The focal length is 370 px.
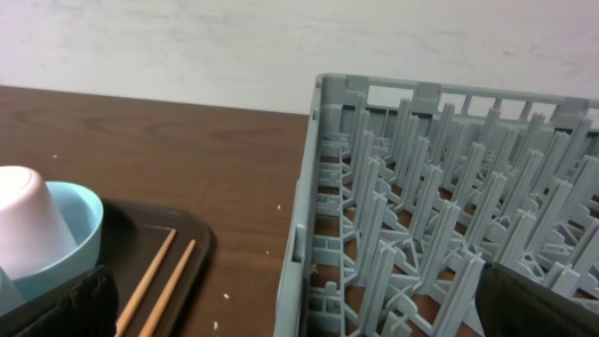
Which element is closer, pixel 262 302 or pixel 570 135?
pixel 262 302

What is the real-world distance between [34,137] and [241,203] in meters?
0.314

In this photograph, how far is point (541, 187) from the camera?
16.86 inches

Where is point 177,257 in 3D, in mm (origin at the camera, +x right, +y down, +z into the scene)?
(-105, 77, 318)

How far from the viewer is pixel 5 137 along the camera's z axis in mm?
475

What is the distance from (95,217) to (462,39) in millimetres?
526

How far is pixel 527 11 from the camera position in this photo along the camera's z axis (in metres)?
0.520

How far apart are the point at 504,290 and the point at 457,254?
27.8cm

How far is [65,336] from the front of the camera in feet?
0.245

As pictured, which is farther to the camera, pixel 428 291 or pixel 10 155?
pixel 10 155

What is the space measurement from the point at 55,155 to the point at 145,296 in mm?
272

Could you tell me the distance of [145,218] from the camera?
35.8 cm

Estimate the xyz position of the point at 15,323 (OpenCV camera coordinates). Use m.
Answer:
(-0.049, 0.027, 0.063)

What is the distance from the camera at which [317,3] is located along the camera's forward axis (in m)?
0.531

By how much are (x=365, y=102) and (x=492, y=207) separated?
0.226 meters

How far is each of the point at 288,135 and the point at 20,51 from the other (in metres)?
0.476

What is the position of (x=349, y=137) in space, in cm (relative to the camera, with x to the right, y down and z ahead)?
(6.8, -4.3, 51.5)

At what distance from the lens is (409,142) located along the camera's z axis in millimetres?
474

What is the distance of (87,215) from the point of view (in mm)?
296

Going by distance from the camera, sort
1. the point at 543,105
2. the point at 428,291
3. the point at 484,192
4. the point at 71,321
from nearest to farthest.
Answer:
the point at 71,321 < the point at 428,291 < the point at 484,192 < the point at 543,105

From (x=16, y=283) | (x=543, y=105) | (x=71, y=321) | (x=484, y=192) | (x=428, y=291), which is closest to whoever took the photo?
(x=71, y=321)

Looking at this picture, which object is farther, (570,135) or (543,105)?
(543,105)

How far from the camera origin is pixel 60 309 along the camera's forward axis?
7.2 centimetres
